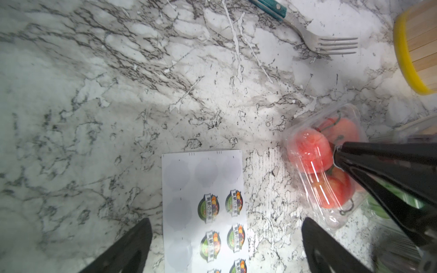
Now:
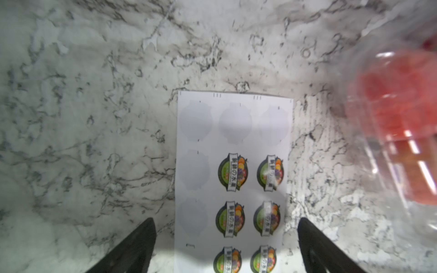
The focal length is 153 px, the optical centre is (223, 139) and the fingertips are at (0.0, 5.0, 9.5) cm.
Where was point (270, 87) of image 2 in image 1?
[249, 142]
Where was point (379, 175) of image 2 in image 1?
[309, 195]
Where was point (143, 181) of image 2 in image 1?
[158, 210]
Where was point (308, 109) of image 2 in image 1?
[270, 156]
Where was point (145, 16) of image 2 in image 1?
[173, 90]
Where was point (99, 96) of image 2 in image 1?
[130, 140]
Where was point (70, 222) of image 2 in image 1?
[78, 256]
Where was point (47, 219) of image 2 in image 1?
[51, 256]
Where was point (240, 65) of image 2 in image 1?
[232, 127]
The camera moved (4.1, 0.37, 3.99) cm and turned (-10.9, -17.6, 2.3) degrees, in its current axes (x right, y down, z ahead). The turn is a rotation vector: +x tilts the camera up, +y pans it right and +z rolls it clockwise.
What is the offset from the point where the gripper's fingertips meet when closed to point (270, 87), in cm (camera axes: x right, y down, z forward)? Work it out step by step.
Same point in image 1: (249, 142)
Lens distortion: small
With the camera's turn undone = (249, 142) rotated by (10.9, 17.6, -2.3) degrees = (302, 109)
Shift in x = 302 − 270 = 32 px
Pixels from centre = 302 − 223 = 79 px
Depth = (focal length × move right − pixels from centre × move ahead) / shift = (153 × 4.1 − 79 × 3.99) / 32 = (627.3 − 315.21) / 32 = 312.09 / 32 = 9.8 cm
Right of the camera ≈ 3.0 cm
Down from the camera ≈ -3.1 cm
Offset = (right, down, depth) − fingertips = (3.0, -3.1, 9.8) − (0.0, 5.0, 9.5) = (3.0, -8.1, 0.3) cm
Between the fingers? no
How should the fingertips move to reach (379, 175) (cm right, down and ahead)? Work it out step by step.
Same point in image 1: (309, 195)
Lens distortion: small
With the camera's turn undone = (309, 195) rotated by (10.9, 17.6, -2.3) degrees = (381, 169)
Shift in y = 169 − 175 = -6 px, too small to triangulate
Depth by eye ≈ 10.4 cm
Right of the camera ≈ 10.7 cm
Down from the camera ≈ 2.3 cm
Offset = (right, down, depth) − fingertips = (10.7, 2.3, 10.4) − (0.0, 5.0, 9.5) = (10.7, -2.7, 0.9) cm
Between the fingers? no
